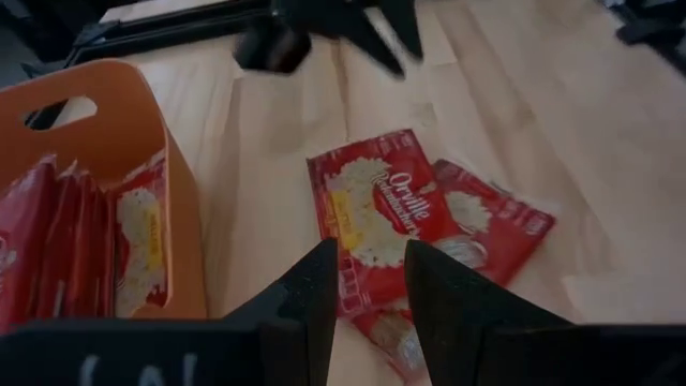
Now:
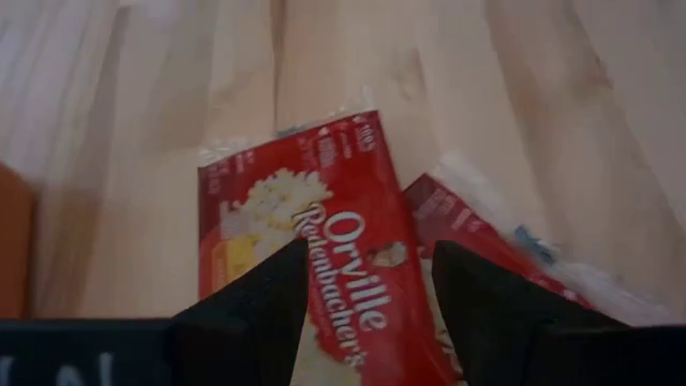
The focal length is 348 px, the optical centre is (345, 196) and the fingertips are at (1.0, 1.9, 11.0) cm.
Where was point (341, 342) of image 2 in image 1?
[406, 226]
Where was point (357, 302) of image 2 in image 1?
[412, 209]
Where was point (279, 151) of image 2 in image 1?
[356, 148]
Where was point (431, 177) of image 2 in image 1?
[444, 159]
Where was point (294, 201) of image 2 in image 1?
[369, 170]
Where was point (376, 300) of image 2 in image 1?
[422, 207]
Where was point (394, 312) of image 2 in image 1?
[432, 210]
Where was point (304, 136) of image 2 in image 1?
[371, 141]
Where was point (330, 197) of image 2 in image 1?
[390, 167]
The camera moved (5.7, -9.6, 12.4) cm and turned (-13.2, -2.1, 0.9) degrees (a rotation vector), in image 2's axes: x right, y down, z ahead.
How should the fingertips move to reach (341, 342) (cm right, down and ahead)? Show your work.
Same point in image 1: (406, 226)
Lens distortion: small
Corrected for the turn = (406, 226) rotated by (13.2, 2.1, -0.9) degrees = (420, 144)
Disparity in y = 144 - 342 = -198 px
Pixels from centre = 144 - 196 = -52 px
Depth = (focal length * move down - pixels from centre * move ahead) / disparity = (348 * (-9.6) - (-52) * 12.4) / (-198) = (-3340.8 - (-644.8)) / (-198) = -2696 / (-198) = 13.6 cm
Right of the camera = (x - centre x) * depth / focal length = (341 - 345) * 13.6 / 348 = -0.2 cm
Down from the camera = (y - centre y) * depth / focal length = (342 - 196) * 13.6 / 348 = 5.7 cm
Offset = (right, down, depth) - fingertips = (-0.2, 5.7, 13.6) - (1.0, 1.9, 11.0) = (-1.2, 3.8, 2.6) cm
Between the fingers? no
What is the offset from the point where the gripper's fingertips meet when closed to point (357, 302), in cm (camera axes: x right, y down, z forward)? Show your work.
Same point in image 1: (412, 209)
Lens distortion: small
Corrected for the turn = (412, 209) rotated by (13.2, 2.1, -0.9) degrees = (426, 127)
Disparity in y = 127 - 302 = -175 px
Pixels from centre = 127 - 196 = -69 px
Depth = (focal length * move down - pixels from centre * move ahead) / disparity = (348 * (-9.6) - (-69) * 12.4) / (-175) = (-3340.8 - (-855.6)) / (-175) = -2485.2 / (-175) = 14.2 cm
Right of the camera = (x - centre x) * depth / focal length = (357 - 345) * 14.2 / 348 = 0.5 cm
Down from the camera = (y - centre y) * depth / focal length = (302 - 196) * 14.2 / 348 = 4.3 cm
Offset = (right, down, depth) - fingertips = (0.5, 4.3, 14.2) - (1.0, 1.9, 11.0) = (-0.5, 2.4, 3.2) cm
Between the fingers? no
